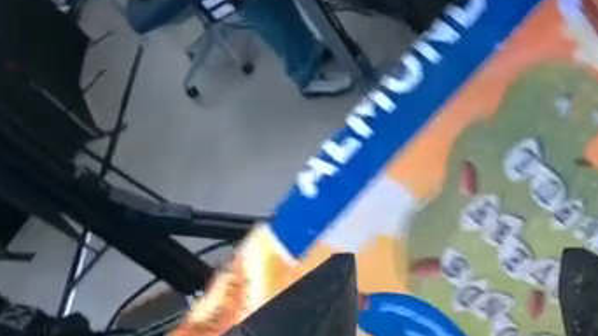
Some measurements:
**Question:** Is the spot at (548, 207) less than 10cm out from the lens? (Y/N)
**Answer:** N

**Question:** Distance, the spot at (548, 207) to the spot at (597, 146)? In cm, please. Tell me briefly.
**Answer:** The segment joining the spot at (548, 207) and the spot at (597, 146) has a length of 3.3cm.

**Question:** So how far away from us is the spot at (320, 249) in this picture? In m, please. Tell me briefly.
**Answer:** Measured from the camera, the spot at (320, 249) is 0.229m away.

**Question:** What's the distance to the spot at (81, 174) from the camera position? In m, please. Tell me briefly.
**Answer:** The depth of the spot at (81, 174) is 0.553m.

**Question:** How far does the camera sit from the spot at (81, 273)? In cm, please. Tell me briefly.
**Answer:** From where the picture was taken, the spot at (81, 273) is about 306.6cm away.

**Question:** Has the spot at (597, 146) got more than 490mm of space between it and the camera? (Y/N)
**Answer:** N

